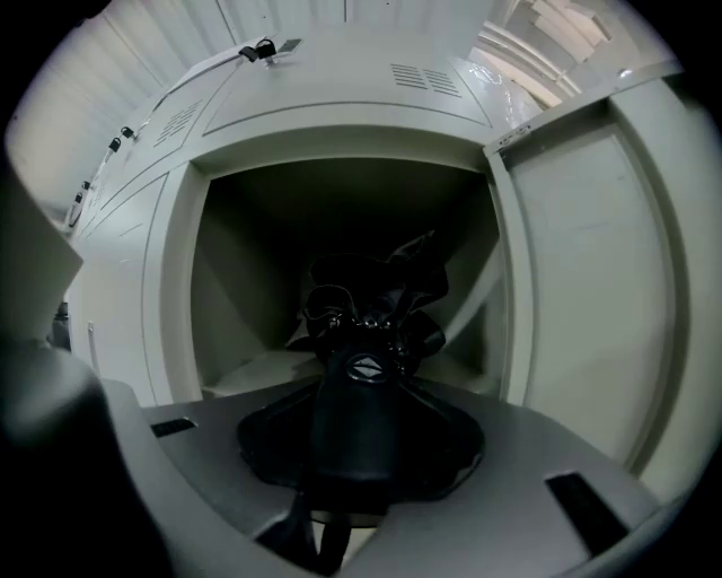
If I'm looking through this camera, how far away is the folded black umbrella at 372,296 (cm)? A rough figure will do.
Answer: 10 centimeters.
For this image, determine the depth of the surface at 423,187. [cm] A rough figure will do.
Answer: Roughly 18 centimeters.
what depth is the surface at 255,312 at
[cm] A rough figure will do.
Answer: Estimated at 25 centimeters.
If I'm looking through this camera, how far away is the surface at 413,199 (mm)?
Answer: Roughly 211 millimeters from the viewpoint.
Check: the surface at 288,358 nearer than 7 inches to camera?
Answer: no
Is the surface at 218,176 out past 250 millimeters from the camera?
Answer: no
